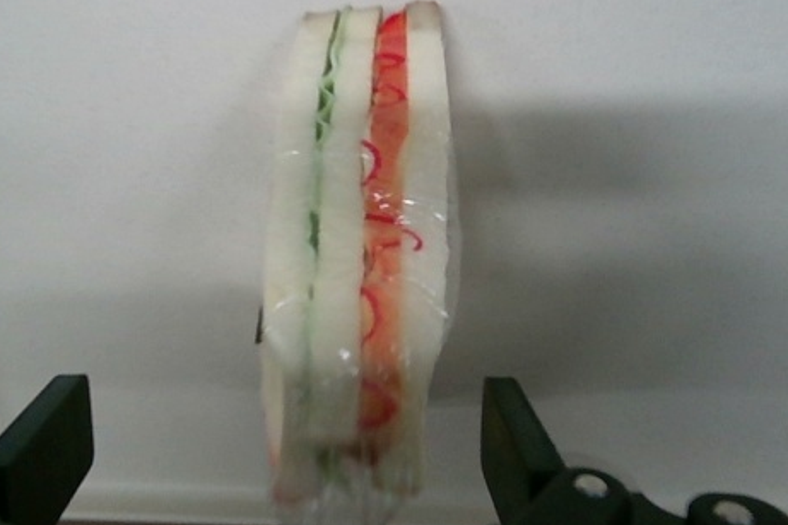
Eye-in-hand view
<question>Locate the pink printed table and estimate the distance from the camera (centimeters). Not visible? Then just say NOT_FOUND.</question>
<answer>NOT_FOUND</answer>
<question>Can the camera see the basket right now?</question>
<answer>No.</answer>
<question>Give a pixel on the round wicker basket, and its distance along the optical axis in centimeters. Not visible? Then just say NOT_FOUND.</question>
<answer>NOT_FOUND</answer>
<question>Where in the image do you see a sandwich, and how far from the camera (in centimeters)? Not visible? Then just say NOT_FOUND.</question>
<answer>(358, 269), 15.2 cm</answer>
